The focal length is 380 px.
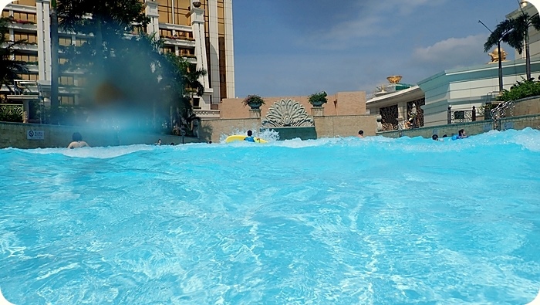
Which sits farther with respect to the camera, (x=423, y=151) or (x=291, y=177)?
(x=423, y=151)

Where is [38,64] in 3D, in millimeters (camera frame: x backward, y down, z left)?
(-35562, -8176, 21552)

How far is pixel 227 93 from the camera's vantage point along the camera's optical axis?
155 feet

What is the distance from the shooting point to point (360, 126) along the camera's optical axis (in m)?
28.5

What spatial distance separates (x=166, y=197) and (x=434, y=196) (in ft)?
13.2

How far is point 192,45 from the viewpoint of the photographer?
43.3 metres

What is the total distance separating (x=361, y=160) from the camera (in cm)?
993

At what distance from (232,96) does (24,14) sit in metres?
22.8

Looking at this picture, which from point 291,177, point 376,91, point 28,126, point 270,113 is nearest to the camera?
point 291,177

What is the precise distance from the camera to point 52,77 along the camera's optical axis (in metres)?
19.8

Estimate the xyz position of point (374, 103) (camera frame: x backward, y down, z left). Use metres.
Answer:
(-34.94, -4.51, -9.55)

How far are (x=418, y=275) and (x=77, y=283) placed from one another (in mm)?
2855

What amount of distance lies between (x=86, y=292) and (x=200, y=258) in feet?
3.25

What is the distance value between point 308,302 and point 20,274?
2491 mm

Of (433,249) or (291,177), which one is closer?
(433,249)

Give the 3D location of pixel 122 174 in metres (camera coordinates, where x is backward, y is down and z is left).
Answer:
(-7.68, 0.43, 2.97)

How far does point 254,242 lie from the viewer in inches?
155

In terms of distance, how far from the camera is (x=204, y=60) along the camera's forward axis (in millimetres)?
43500

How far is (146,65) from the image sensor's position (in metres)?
25.2

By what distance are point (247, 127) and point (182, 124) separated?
6.12 meters

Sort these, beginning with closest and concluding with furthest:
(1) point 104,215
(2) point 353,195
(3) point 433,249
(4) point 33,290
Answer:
(4) point 33,290, (3) point 433,249, (1) point 104,215, (2) point 353,195

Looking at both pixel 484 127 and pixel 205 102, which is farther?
pixel 205 102

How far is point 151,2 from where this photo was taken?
136 feet
